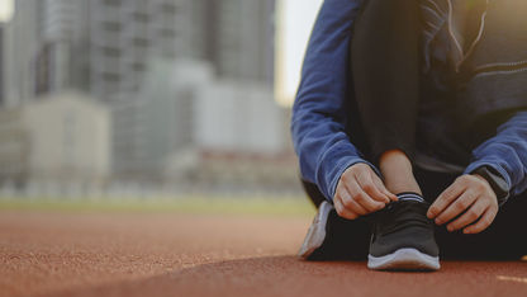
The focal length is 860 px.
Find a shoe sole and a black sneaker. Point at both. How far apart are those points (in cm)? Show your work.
Shoe sole: pixel (404, 260), depth ≈ 116.6 cm
Black sneaker: pixel (403, 239), depth ≈ 117.2 cm
Gap in the image plane ≈ 2.9 cm
Depth gap = 117.2 − 116.6 = 0.6 cm
Total distance = √(gap in the image plane² + depth gap²) = √(2.9² + 0.6²) = 3.0 cm
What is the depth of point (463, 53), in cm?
141.9
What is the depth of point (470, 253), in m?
1.42
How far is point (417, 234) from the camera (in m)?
1.18
